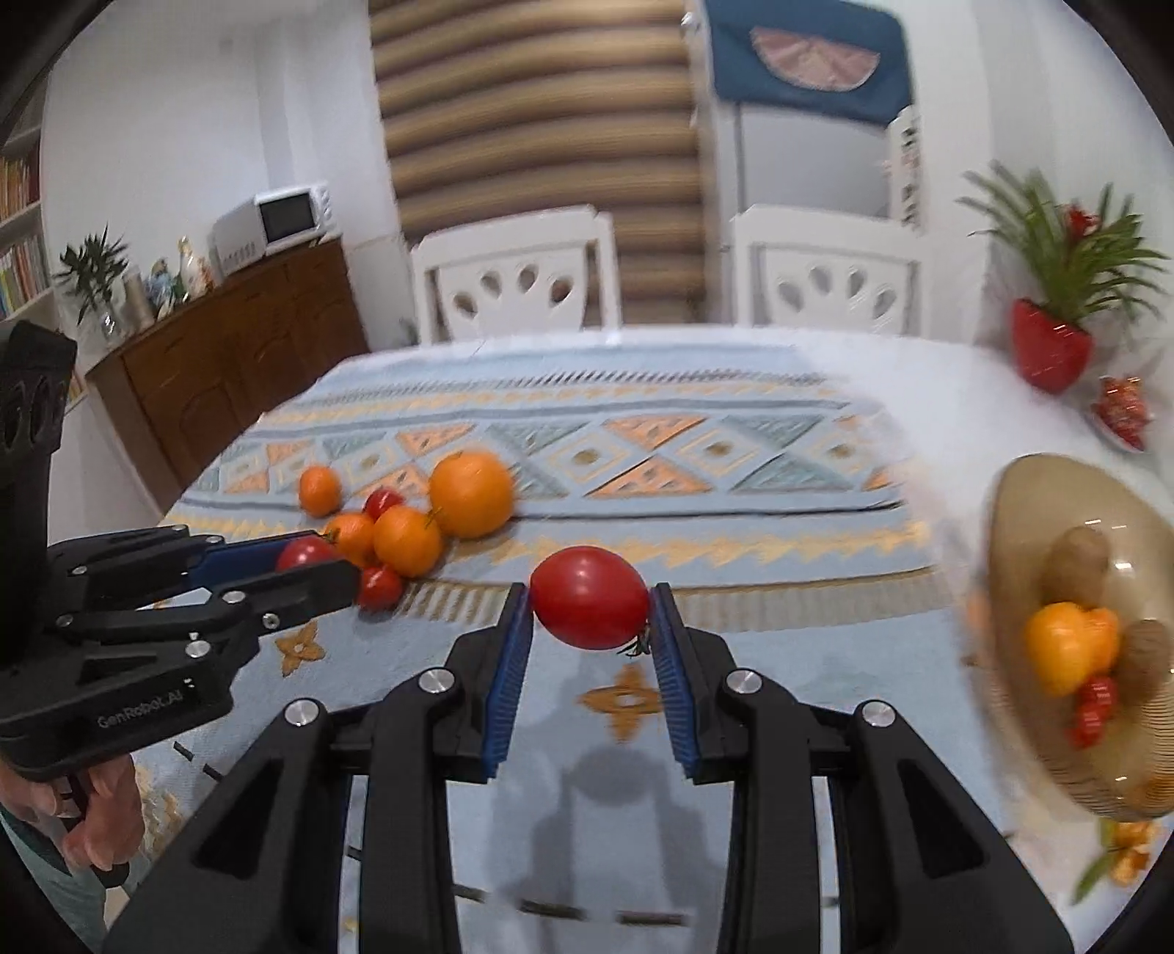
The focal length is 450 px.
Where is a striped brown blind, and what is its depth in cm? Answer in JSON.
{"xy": [511, 107], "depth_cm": 129.8}
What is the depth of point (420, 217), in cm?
160.8
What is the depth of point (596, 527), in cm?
28.7
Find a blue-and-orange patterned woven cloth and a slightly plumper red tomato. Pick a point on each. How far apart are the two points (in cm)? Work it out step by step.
Blue-and-orange patterned woven cloth: pixel (731, 472), depth ≈ 30.9 cm
Slightly plumper red tomato: pixel (588, 594), depth ≈ 11.0 cm
Difference across the image ≈ 10.8 cm
Depth difference = 30.9 - 11.0 = 19.9 cm
Straight-line distance = √(difference across the image² + depth difference²) = √(10.8² + 19.9²) = 22.6 cm
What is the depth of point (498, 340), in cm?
63.1
